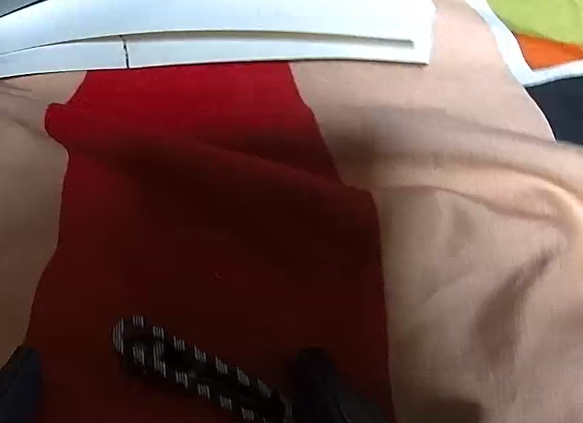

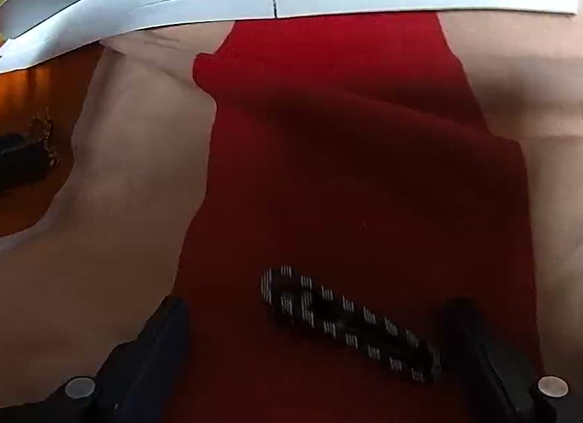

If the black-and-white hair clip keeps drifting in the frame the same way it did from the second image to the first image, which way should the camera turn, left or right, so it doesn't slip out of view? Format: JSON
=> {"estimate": "left"}
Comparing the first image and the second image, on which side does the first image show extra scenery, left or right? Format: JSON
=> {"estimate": "right"}
